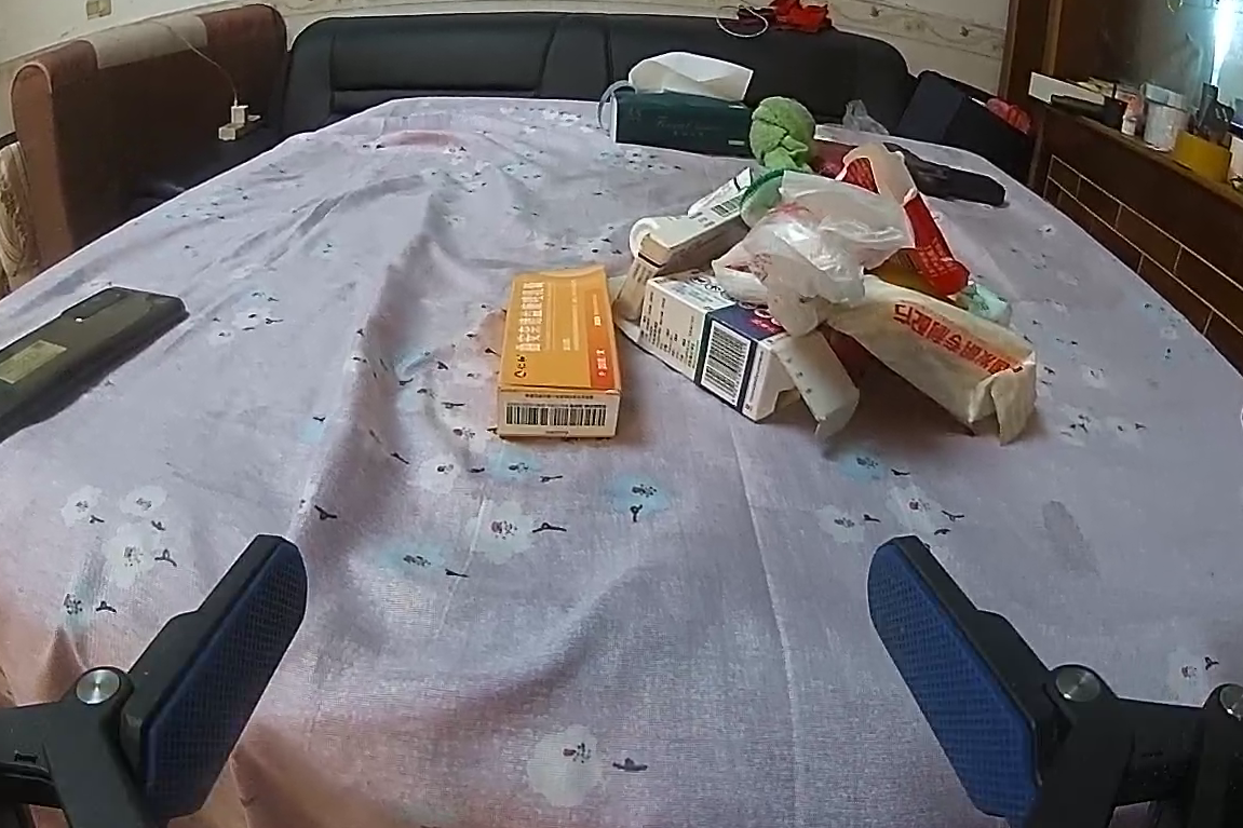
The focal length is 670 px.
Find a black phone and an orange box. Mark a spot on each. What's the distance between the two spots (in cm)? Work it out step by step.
Black phone: pixel (48, 369), depth: about 24.8 cm
Orange box: pixel (561, 353), depth: about 26.6 cm
Gap across the image: about 25.6 cm
Depth gap = 26.6 - 24.8 = 1.8 cm
Total distance = sqrt(gap across the image^2 + depth gap^2) = sqrt(25.6^2 + 1.8^2) = 25.7 cm
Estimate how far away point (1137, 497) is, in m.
0.224
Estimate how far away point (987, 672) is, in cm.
6.7
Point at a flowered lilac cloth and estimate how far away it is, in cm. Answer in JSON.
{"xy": [485, 601], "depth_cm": 18.0}
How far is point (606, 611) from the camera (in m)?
0.180
